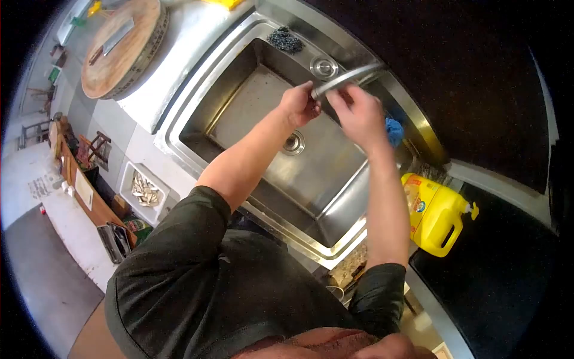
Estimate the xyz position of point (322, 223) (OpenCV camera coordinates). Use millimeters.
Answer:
(176, 157, 753)

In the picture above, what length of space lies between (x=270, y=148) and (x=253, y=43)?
52.4 cm

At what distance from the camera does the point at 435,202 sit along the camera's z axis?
36.5cm

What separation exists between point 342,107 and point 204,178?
0.859 feet

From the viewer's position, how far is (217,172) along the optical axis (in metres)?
0.306

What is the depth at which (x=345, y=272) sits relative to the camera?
0.660m

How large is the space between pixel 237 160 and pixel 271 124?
3.76 inches

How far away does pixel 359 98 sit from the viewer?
0.246m

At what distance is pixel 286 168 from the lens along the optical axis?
785mm

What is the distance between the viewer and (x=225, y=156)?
1.049 ft

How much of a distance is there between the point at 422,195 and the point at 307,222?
0.560 meters

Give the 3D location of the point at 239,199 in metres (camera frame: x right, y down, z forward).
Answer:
(-0.073, 0.024, 0.326)

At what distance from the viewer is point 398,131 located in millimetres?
465

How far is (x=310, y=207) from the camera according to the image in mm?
834

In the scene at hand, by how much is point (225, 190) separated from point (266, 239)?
0.747ft

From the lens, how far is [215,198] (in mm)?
289

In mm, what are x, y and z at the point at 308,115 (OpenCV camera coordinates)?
(63, -161, 394)

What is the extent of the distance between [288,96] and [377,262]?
0.371 metres
